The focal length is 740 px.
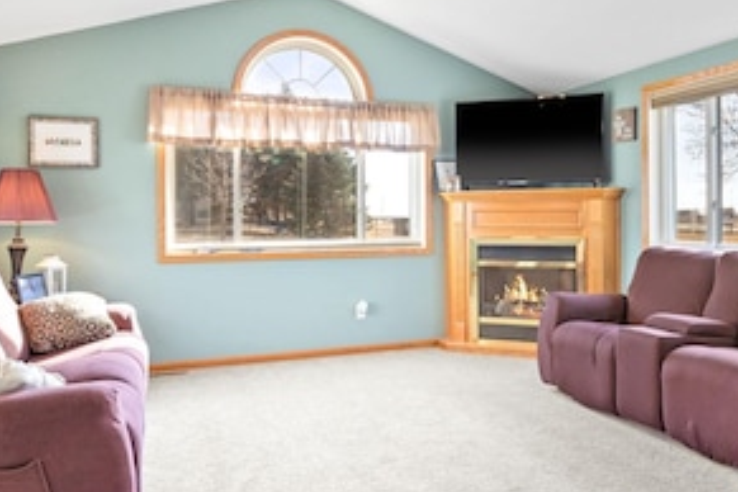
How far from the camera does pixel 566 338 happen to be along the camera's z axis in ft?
14.0

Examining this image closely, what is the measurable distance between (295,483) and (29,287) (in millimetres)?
2229

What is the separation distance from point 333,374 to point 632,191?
2491 mm

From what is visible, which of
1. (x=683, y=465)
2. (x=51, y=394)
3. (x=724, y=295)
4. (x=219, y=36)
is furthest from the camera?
(x=219, y=36)

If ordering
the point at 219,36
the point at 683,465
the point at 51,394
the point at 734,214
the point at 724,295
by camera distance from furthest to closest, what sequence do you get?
1. the point at 219,36
2. the point at 734,214
3. the point at 724,295
4. the point at 683,465
5. the point at 51,394

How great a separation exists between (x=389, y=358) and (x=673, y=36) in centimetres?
296

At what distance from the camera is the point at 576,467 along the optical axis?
3.13 m

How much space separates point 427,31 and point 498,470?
3.62 meters

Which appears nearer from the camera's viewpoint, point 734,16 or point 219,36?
point 734,16

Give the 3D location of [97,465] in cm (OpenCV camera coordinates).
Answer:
(-75, 61, 219)

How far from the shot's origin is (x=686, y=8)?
4055 mm

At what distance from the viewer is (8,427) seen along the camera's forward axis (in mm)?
2144

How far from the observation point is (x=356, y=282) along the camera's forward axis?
18.8 ft

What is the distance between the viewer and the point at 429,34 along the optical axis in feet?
18.6

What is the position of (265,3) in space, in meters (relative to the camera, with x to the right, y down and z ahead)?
(-0.74, -1.79, 5.46)

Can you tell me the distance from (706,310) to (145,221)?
365 cm

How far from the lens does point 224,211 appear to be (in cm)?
554

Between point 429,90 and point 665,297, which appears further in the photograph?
point 429,90

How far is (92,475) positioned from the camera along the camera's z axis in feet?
7.17

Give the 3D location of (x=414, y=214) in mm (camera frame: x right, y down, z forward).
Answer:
(391, -265, 5990)

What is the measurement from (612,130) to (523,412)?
248 centimetres

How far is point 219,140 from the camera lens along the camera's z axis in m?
5.30

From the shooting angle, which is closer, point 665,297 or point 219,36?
point 665,297
